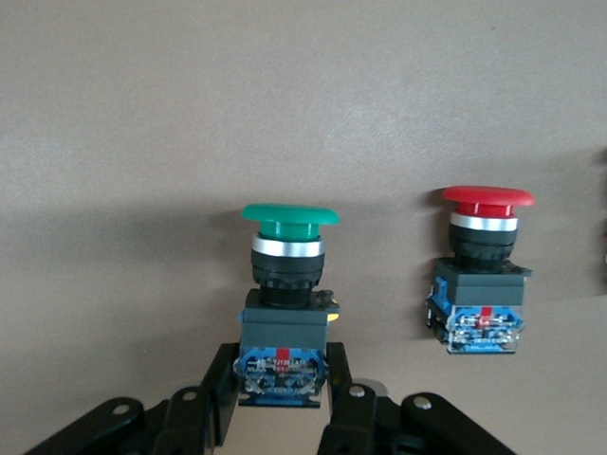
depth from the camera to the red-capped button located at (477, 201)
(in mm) 158 mm.
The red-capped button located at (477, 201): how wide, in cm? 1.3 cm.
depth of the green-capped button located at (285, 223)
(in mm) 132 mm.
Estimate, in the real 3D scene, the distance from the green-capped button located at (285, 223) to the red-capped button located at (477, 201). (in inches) 3.4 in.
